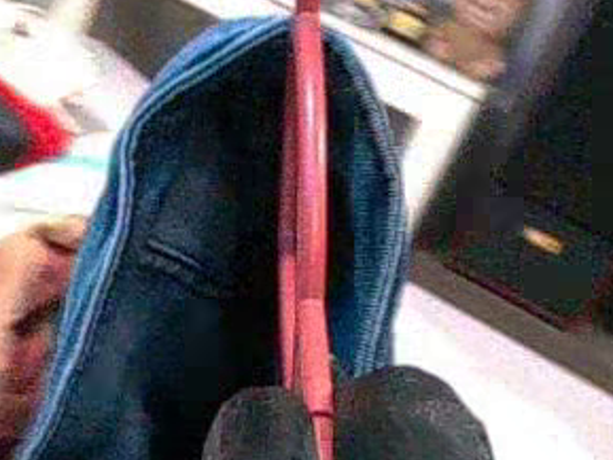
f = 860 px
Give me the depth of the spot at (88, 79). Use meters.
0.938 meters
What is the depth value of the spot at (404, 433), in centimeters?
7.6 centimeters
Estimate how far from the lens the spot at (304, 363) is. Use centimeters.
9.9 centimeters
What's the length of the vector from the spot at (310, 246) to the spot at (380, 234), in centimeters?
4.0 centimeters
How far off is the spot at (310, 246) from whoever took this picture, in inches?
4.4 inches
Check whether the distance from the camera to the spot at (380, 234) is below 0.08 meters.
no
